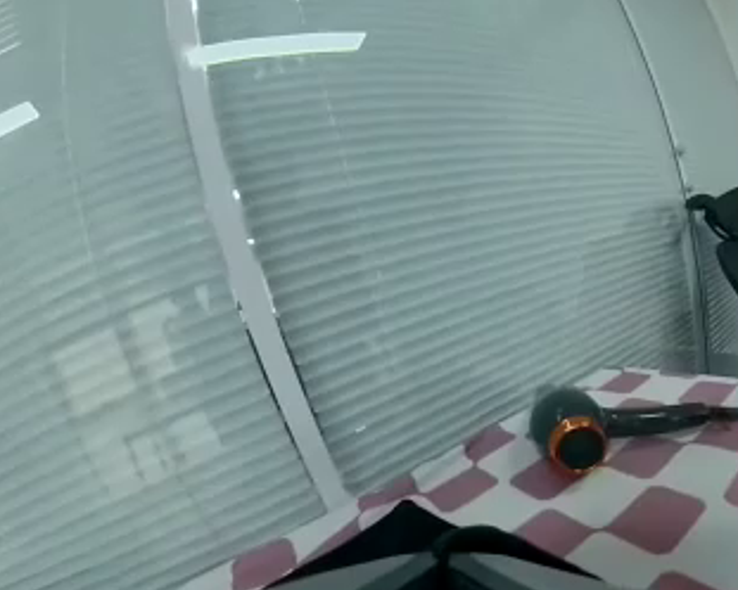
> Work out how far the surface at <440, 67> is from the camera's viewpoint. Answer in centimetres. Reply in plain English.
The depth is 55.3 cm.
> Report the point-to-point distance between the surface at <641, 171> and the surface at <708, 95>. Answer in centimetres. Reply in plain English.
Somewhere around 70.9 cm.
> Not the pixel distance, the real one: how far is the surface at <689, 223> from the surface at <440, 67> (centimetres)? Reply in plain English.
That's roughly 79.7 cm.
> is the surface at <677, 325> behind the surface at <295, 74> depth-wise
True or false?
true
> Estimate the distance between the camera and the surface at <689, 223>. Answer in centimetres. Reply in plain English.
Somewhere near 76.6 cm.
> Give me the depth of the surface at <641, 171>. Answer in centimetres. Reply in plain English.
The depth is 70.3 cm.
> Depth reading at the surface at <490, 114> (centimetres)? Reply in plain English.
It's roughly 57.3 cm from the lens.
